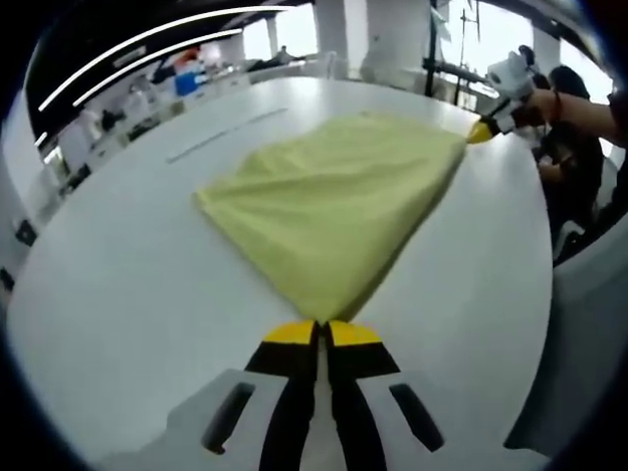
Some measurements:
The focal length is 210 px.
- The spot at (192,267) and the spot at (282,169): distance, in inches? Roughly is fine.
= 6
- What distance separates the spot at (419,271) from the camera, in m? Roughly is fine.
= 0.14
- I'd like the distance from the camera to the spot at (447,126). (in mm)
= 338
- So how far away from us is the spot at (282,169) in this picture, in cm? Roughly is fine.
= 23
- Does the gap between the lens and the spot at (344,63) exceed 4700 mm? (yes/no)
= no
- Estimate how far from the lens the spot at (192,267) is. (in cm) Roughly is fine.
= 16
